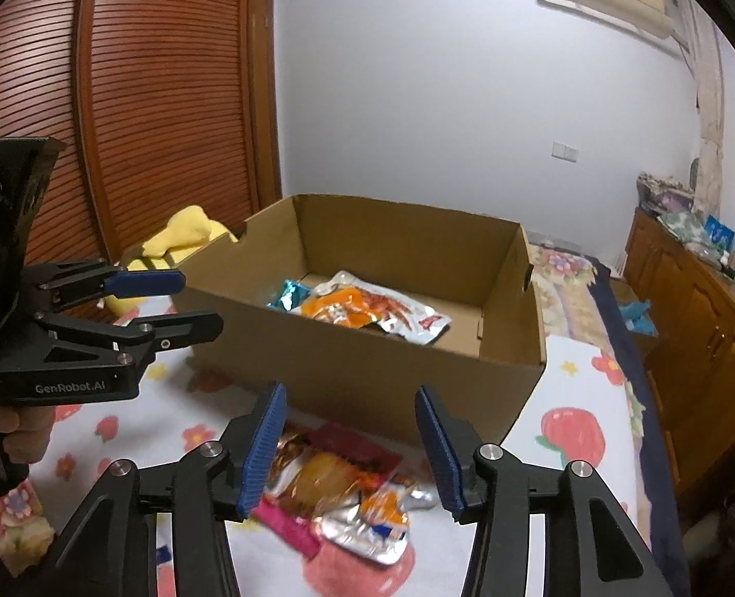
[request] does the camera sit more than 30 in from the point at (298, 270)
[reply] No.
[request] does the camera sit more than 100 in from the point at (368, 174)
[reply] No.
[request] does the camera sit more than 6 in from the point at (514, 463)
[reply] No.
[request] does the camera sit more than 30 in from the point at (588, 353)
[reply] No.
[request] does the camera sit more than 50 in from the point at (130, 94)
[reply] No.
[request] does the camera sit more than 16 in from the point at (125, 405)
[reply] No.
